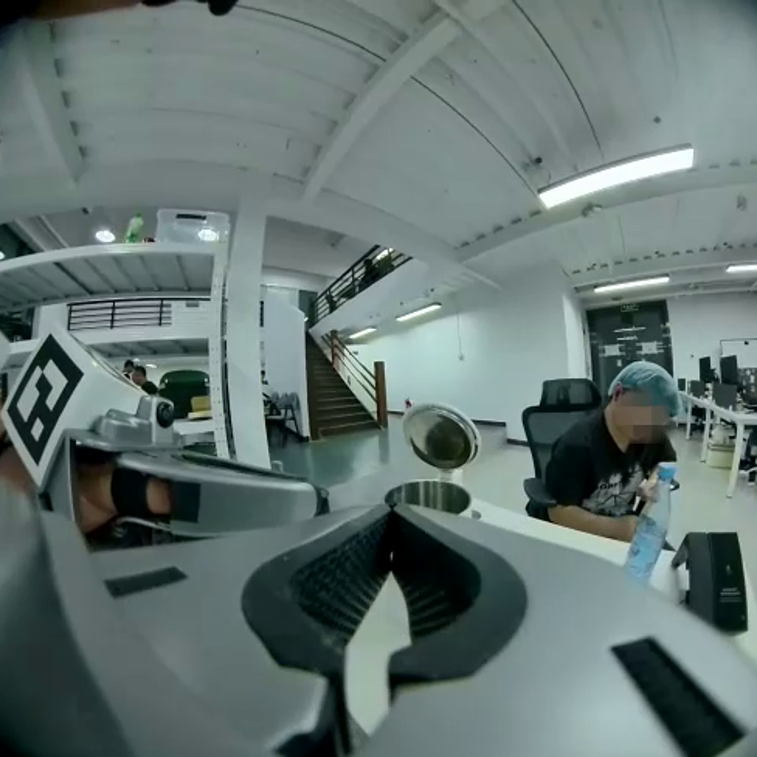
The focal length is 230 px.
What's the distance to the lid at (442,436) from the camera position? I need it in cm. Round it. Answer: Its depth is about 35 centimeters.
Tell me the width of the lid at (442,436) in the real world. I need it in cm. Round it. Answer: 12 centimeters
